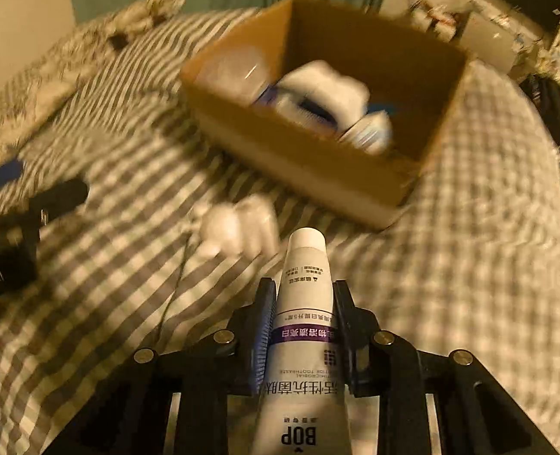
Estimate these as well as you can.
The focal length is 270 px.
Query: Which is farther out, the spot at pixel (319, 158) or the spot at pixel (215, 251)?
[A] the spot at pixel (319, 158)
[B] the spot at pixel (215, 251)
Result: [B] the spot at pixel (215, 251)
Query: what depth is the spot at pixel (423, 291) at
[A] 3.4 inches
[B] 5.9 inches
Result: [B] 5.9 inches
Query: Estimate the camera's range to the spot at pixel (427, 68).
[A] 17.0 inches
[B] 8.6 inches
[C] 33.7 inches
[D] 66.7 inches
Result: [B] 8.6 inches
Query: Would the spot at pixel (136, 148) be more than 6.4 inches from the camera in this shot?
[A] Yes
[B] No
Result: [A] Yes
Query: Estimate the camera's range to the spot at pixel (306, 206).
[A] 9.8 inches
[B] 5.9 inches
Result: [A] 9.8 inches
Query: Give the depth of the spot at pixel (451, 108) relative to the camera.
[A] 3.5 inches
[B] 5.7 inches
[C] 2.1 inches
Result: [B] 5.7 inches
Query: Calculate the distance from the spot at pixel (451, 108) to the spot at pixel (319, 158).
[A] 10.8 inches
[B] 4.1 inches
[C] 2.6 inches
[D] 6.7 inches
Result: [B] 4.1 inches
